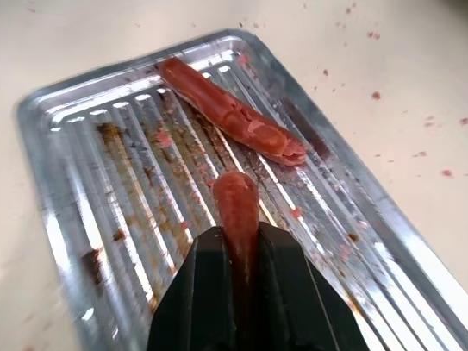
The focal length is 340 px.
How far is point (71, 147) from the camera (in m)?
0.163
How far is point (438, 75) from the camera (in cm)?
19.1
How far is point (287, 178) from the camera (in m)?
0.156
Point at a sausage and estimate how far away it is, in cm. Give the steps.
Pixel: (234, 118)
Opposite edges: (221, 128), (239, 100)
Apparent size = sqrt((239 - 221)^2 + (128 - 100)^2) = 33 px
Physical size: about 1.6 cm
Distance from the camera = focal length * physical size / apparent size = 340 * 1.6 / 33 = 16.5 cm
